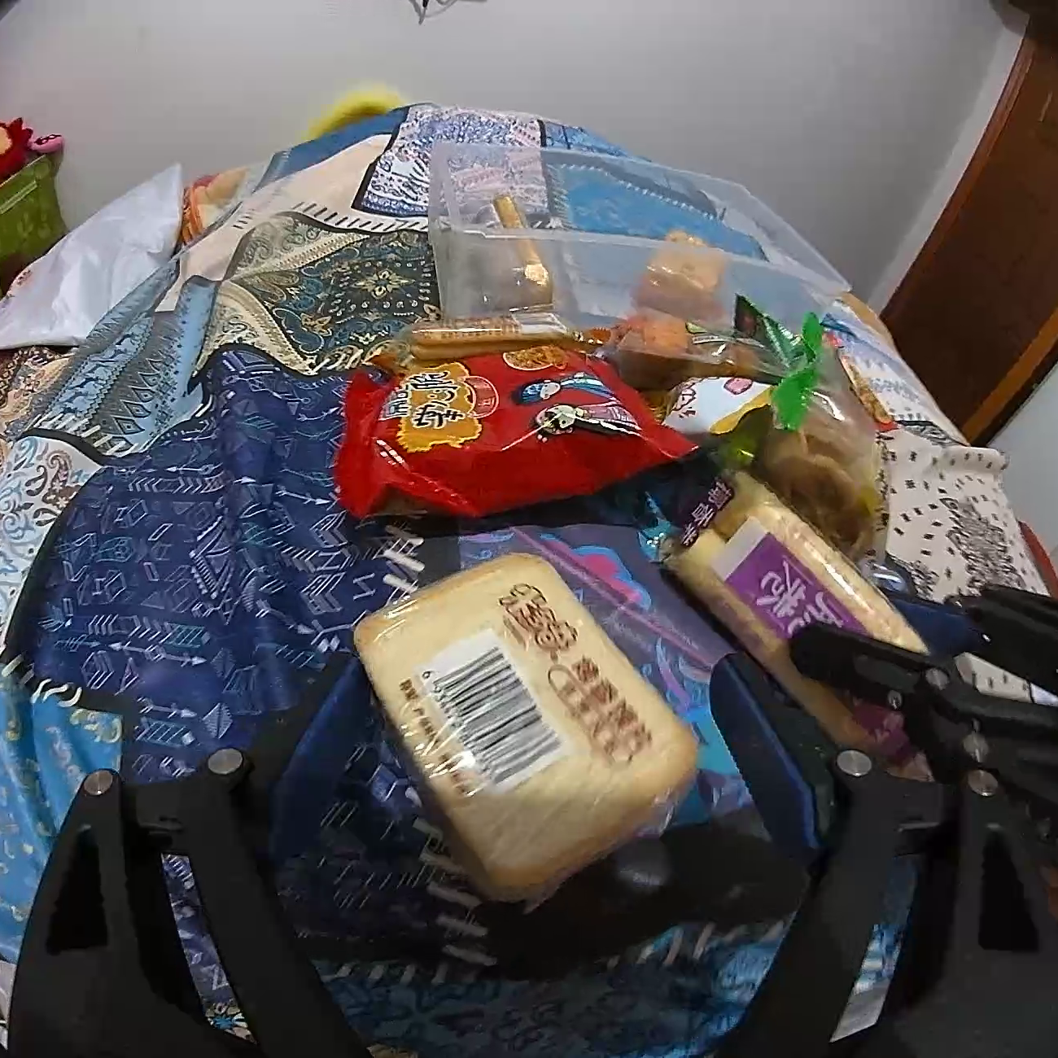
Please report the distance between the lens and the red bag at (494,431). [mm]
approximately 161 millimeters
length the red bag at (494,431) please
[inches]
approximately 4 inches
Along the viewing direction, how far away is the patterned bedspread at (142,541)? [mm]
approximately 159 millimeters
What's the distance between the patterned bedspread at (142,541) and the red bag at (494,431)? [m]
approximately 0.16 meters
